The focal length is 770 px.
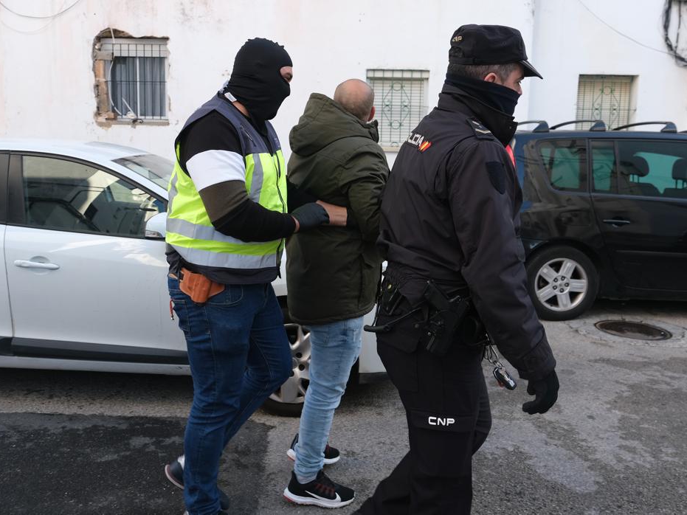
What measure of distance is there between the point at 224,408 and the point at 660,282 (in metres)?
4.71

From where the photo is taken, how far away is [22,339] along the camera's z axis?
13.8 ft

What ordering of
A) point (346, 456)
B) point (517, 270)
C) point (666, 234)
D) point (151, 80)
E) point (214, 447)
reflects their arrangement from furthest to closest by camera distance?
point (151, 80)
point (666, 234)
point (346, 456)
point (214, 447)
point (517, 270)

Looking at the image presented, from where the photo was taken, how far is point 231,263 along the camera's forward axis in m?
2.77

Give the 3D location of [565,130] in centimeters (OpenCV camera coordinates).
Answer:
(194, -111, 681)

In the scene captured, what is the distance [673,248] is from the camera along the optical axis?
20.8 feet

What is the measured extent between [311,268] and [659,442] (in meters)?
2.26

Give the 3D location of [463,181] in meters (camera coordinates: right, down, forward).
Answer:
(0.36, -0.23, 2.31)

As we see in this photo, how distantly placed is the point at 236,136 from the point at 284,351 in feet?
3.07

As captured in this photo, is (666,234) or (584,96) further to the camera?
(584,96)

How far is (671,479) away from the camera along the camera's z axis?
3.68m

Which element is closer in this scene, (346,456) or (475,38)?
(475,38)

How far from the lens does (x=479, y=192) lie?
2.29 meters

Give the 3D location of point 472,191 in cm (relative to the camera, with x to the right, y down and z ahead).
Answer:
(38, -20, 230)

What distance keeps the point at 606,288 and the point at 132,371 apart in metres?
4.11

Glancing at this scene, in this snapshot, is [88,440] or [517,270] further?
[88,440]

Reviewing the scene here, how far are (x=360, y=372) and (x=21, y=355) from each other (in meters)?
1.88

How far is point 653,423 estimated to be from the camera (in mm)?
4392

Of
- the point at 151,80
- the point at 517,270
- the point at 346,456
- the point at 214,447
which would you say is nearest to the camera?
the point at 517,270

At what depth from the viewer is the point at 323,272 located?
310cm

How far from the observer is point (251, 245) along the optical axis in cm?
281

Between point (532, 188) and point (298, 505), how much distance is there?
406 cm

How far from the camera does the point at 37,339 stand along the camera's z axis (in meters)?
4.20
